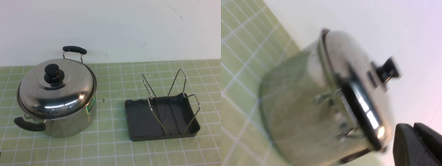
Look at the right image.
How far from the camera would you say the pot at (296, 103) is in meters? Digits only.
0.294
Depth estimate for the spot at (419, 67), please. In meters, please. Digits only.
0.582
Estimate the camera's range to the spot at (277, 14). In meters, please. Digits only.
0.548
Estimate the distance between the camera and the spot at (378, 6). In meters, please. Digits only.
0.510
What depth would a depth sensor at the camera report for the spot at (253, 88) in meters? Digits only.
0.352
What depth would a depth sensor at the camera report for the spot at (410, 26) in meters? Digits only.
0.527
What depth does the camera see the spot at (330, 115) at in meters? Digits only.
0.274
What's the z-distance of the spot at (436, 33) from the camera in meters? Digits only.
0.525
